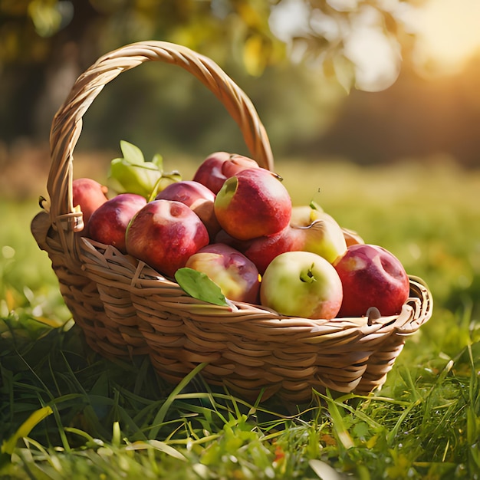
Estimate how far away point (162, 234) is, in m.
1.158
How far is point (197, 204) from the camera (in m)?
1.227
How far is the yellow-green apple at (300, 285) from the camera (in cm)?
113.0
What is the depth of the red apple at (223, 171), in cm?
129.5
